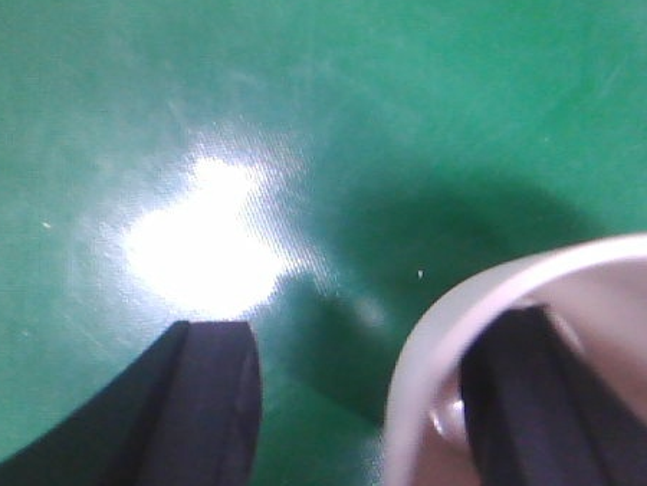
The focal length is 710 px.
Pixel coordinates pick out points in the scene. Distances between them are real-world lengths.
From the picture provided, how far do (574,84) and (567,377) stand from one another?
13.5 centimetres

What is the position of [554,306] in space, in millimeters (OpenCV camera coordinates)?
(58, 16, 178)

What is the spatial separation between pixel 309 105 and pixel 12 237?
0.09 meters

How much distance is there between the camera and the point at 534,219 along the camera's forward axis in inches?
8.00

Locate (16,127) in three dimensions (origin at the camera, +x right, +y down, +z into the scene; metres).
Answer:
(-0.089, -0.034, 0.209)

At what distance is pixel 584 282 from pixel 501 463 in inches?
3.44

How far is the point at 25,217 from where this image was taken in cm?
20.9

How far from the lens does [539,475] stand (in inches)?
3.00

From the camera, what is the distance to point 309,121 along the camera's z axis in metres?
0.21

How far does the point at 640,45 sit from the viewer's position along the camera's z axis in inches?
7.98

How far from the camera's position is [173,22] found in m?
0.21

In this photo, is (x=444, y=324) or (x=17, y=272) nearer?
(x=444, y=324)

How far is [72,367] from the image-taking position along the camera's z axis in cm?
20.8

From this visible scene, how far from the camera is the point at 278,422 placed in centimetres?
20.6

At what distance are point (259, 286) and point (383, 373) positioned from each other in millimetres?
43

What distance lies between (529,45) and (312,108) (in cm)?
6.7

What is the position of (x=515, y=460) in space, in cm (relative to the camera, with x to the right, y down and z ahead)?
(2.1, 2.4, 8.0)

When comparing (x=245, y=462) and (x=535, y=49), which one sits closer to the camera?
(x=245, y=462)

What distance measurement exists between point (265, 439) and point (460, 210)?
0.09 metres

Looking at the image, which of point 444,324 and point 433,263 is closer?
point 444,324

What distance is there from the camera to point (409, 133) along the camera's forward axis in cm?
20.5
